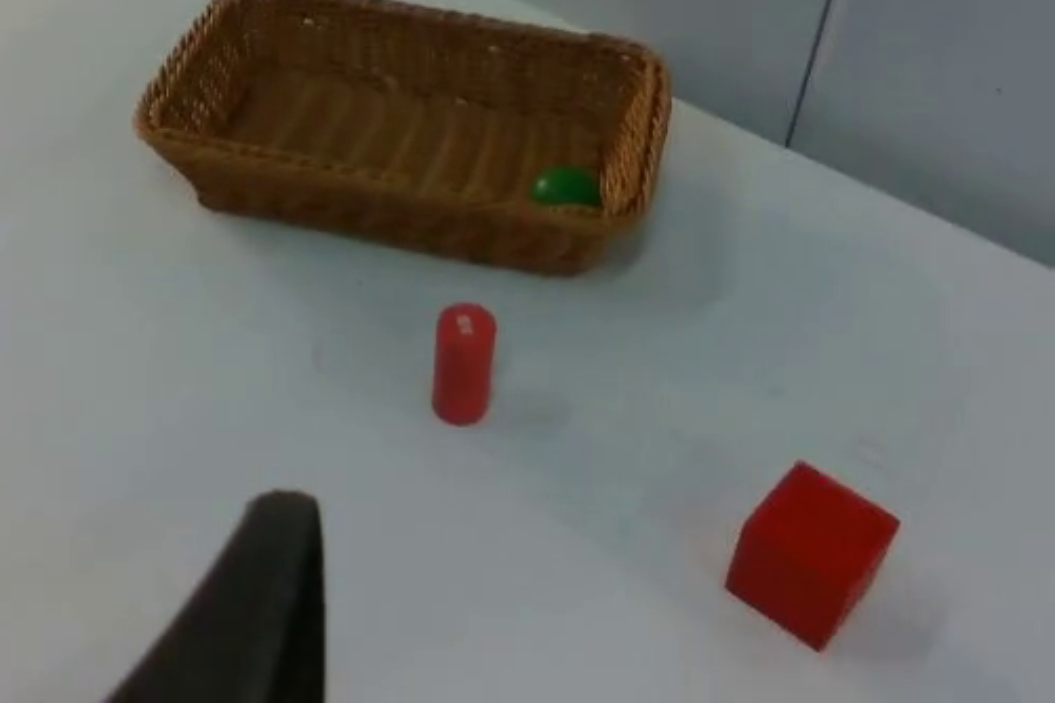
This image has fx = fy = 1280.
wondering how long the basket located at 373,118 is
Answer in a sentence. Tip to tip, the basket located at 373,118 measures about 301 mm.
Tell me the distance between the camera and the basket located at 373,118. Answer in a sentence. The basket located at 373,118 has a depth from the camera of 834 mm.
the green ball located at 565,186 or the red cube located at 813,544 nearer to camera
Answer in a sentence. Between the green ball located at 565,186 and the red cube located at 813,544, the one that comes first in depth is the red cube.
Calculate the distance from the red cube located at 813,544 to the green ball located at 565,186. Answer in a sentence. Between the red cube located at 813,544 and the green ball located at 565,186, the distance is 249 mm.
